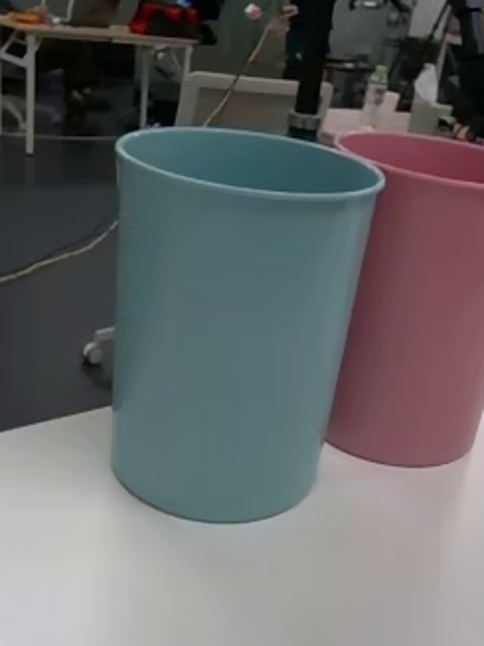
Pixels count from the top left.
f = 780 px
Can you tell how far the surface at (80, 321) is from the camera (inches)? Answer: Roughly 118.8 inches
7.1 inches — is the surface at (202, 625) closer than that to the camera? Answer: No
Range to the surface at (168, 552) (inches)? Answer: Roughly 18.6 inches
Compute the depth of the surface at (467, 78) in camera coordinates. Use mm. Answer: Roughly 984 millimeters
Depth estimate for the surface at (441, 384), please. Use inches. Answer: Roughly 22.1 inches
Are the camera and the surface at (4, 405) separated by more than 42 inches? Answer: Yes
